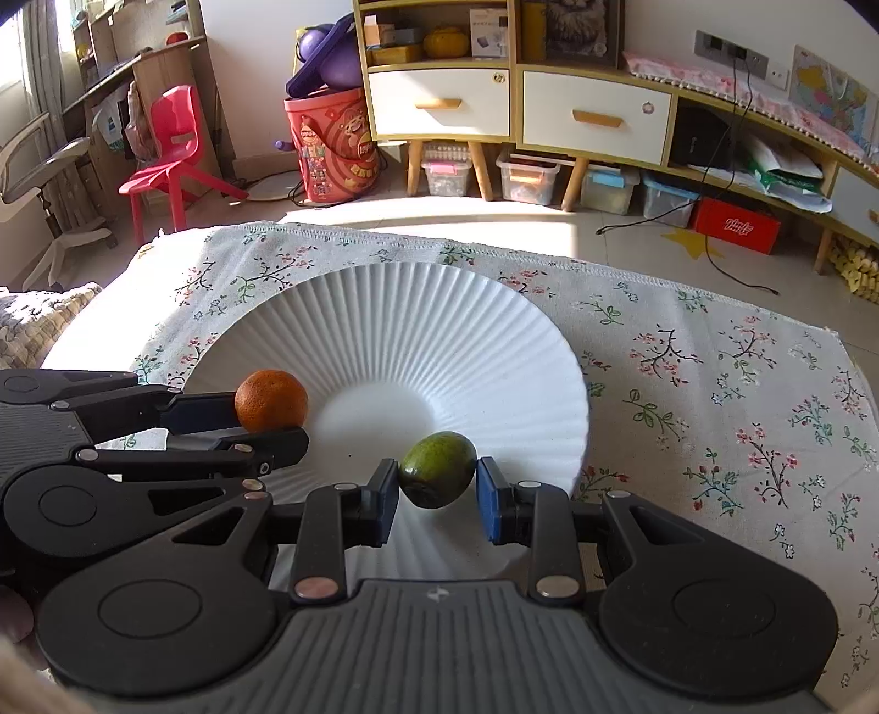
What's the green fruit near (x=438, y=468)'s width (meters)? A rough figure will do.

about 0.03 meters

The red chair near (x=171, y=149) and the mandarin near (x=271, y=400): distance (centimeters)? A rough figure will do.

about 153 centimeters

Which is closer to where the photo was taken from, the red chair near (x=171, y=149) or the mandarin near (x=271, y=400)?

the mandarin

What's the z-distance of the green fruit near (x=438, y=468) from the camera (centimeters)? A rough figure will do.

about 14 centimeters

